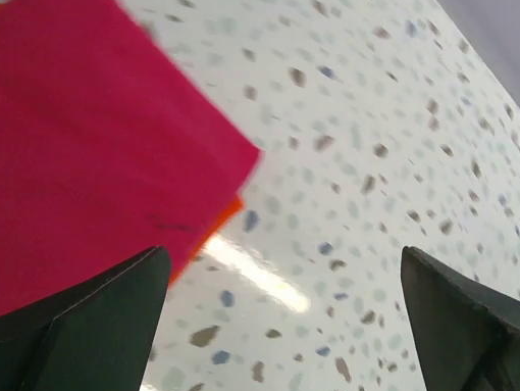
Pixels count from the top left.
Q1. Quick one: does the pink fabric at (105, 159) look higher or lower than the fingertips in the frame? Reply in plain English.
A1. In the frame, the pink fabric at (105, 159) appears higher than the fingertips.

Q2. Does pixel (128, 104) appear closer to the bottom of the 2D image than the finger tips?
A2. No.

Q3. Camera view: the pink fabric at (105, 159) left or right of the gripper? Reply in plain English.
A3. From the hand's current position, the pink fabric at (105, 159) is to the left.

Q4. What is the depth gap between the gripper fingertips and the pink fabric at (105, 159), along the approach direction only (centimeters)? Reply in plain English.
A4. Depth-wise, along the approach, the pink fabric at (105, 159) lies in front of the fingers by 11.6 centimeters.

